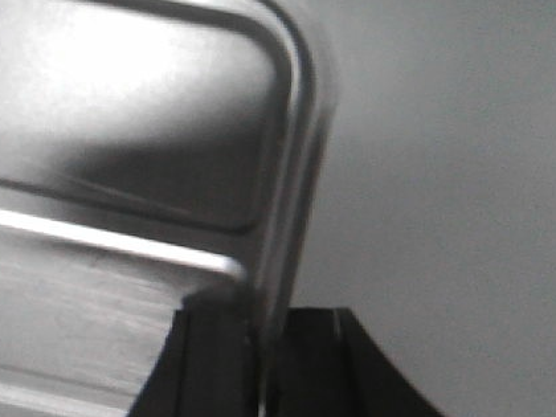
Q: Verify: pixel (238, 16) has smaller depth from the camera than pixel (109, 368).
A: yes
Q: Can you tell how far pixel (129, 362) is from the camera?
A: 132 millimeters
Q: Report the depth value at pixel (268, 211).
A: 115 millimeters
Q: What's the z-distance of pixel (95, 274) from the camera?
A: 124 millimeters
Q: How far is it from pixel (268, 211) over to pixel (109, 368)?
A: 49 millimeters
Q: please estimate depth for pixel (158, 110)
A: 112 millimeters
